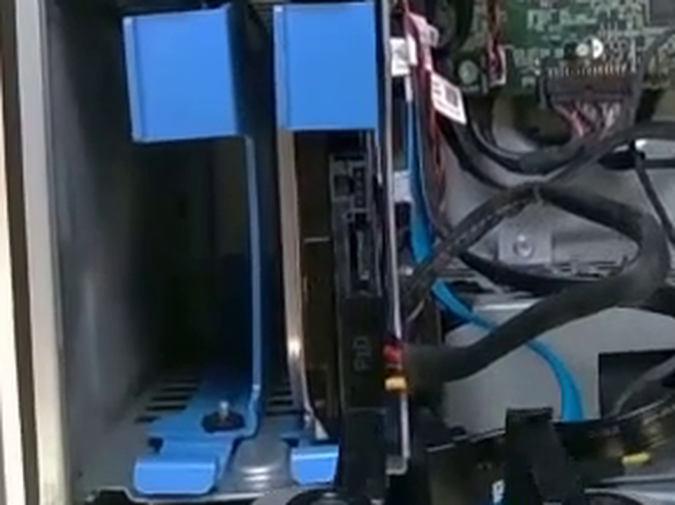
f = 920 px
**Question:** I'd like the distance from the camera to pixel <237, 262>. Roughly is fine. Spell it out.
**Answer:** Thirty-four centimetres

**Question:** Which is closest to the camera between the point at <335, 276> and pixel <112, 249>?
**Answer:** The point at <335, 276>

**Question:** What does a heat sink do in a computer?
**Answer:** It draws heat away from a hot part, such as the processor, and releases it into the air.

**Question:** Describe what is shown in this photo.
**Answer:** The photo looks into the open case of a computer or similar electronic device. On the left is a metal bay with blue brackets, and one side of it is mostly empty and dark. On the right are black cables, a blue cable and part of a green circuit board.

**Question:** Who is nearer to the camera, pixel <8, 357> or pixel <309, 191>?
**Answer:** Pixel <309, 191>

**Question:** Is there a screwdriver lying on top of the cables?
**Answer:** No, there isn't.

